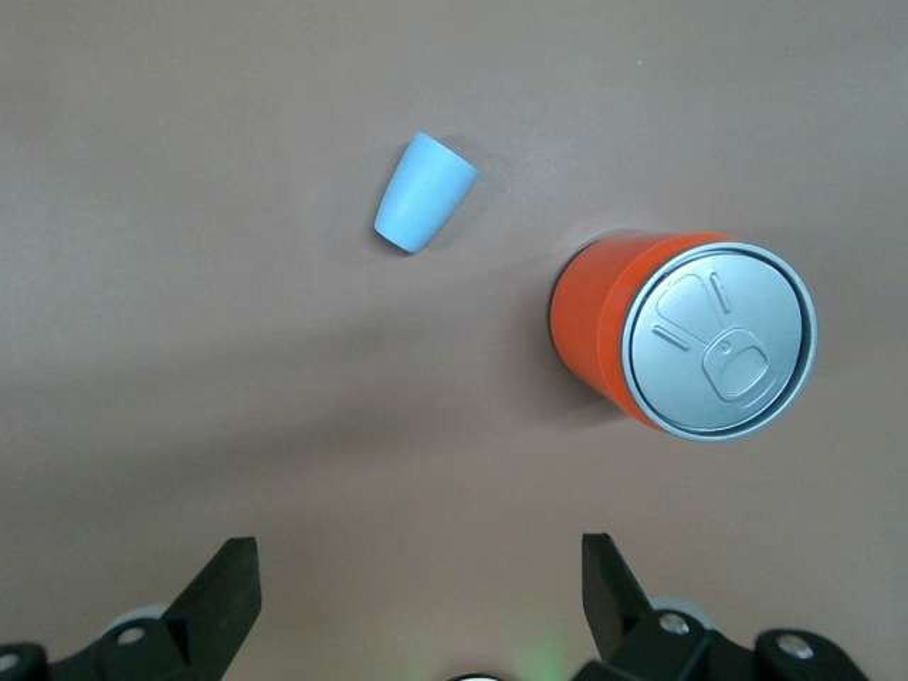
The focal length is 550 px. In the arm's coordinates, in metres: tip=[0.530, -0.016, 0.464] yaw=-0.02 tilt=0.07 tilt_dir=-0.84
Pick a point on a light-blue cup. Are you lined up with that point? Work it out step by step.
Light-blue cup: at (430, 183)
Where the gripper would land: (423, 325)
Error right in the image ≈ 0.010 m
Error up in the image ≈ 0.151 m
Image right, in the arm's axes = (cos(yaw), sin(yaw)) = (cos(-0.02), sin(-0.02)) = (1.000, -0.020)
Image up, in the arm's axes = (-sin(yaw), cos(yaw)) = (0.020, 1.000)
Move = error right * image right + error up * image up = 0.010 * (1.000, -0.020) + 0.151 * (0.020, 1.000) = (0.013, 0.151) m
Target = tip + move = (0.530, -0.016) + (0.013, 0.151) = (0.543, 0.135) m
Length of the move = sqrt(0.013^2 + 0.151^2) = 0.152 m
Lined up (within 0.02 m)? 0.152 >= 0.02, so no
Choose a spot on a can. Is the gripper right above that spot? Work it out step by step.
Can: at (688, 327)
Where the gripper would land: (423, 325)
Error right in the image ≈ 0.213 m
Error up in the image ≈ 0.023 m
Image right, in the arm's axes = (cos(yaw), sin(yaw)) = (cos(-0.02), sin(-0.02)) = (1.000, -0.020)
Image up, in the arm's axes = (-sin(yaw), cos(yaw)) = (0.020, 1.000)
Move = error right * image right + error up * image up = 0.213 * (1.000, -0.020) + 0.023 * (0.020, 1.000) = (0.213, 0.019) m
Target = tip + move = (0.530, -0.016) + (0.213, 0.019) = (0.743, 0.003) m
Length of the move = sqrt(0.213^2 + 0.019^2) = 0.214 m
Lined up (within 0.02 m)? 0.214 >= 0.02, so no
